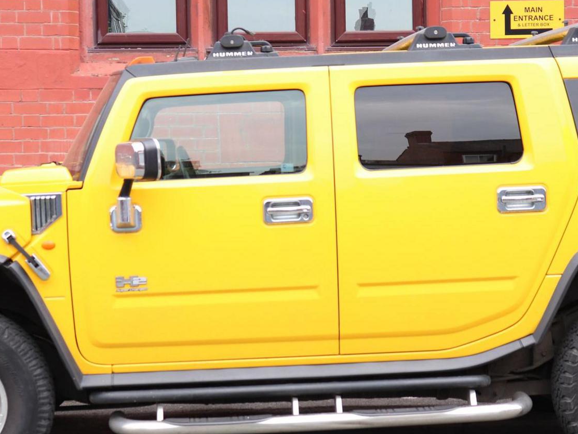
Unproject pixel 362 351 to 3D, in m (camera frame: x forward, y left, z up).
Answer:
(5.28, -0.36, -0.65)

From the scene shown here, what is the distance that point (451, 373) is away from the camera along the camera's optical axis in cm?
532

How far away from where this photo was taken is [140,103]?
5279 mm

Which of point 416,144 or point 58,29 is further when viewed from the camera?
point 58,29

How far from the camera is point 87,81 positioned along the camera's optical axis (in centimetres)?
882

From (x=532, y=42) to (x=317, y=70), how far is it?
1.32 meters

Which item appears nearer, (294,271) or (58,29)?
(294,271)

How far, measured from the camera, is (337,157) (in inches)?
206

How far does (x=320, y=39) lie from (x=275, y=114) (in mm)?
4037

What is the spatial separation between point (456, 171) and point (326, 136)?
2.11 feet

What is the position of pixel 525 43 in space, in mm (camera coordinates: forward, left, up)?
(5802, -1257, 918)

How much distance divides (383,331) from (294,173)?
34.3 inches

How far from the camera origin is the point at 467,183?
5.21 m

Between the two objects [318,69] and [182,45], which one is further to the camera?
[182,45]

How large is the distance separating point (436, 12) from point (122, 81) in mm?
4461

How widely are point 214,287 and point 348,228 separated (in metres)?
0.69

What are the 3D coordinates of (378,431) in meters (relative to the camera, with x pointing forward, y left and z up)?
(6.53, -0.54, -1.29)

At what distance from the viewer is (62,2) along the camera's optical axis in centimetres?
877

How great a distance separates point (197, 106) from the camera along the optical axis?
5.29 metres

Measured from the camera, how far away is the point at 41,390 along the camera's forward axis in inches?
204

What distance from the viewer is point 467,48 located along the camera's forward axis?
17.8 feet
